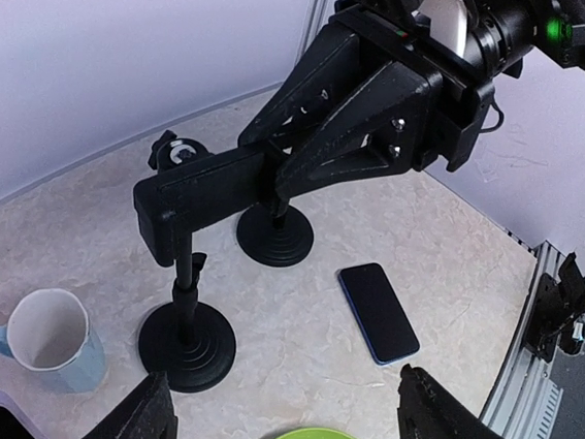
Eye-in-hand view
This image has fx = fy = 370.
Query: Tallying items from right to left across the image, does the phone get tallied before the mug?
Result: Yes
Query: From the camera's view, if a tape measure were pulled out from the gripper to reach the mug, which way would it extend, right or left?
Result: Left
Query: The phone would end up on which side, right or left, if the picture were turned through 180°?
Result: Left
Query: Of the two upright gridlines in a rule-of-thirds overlay, which one, right or left, is closer to the black stand at (x=185, y=338)?
Result: Left
